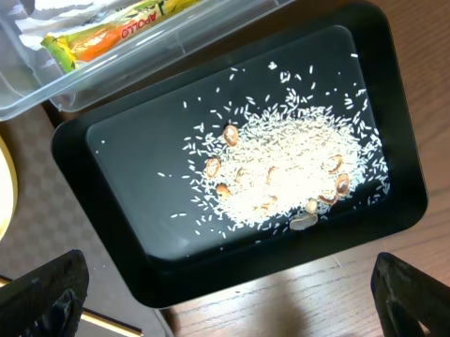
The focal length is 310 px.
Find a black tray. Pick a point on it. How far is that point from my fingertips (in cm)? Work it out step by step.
Where the fingertips would meet: at (225, 278), depth: about 9.5 cm
Black tray: at (117, 145), depth: about 27.8 cm
Forward = object depth - fingertip depth = 27.8 - 9.5 = 18.3 cm
Right of the fingertips: about -9.9 cm
Down from the fingertips: about -5.5 cm
Total distance = sqrt(forward^2 + right^2 + down^2) = sqrt(18.3^2 + (-9.9)^2 + (-5.5)^2) = 21.5 cm
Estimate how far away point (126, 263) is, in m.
0.28
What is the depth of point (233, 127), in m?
0.27
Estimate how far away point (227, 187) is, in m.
0.29
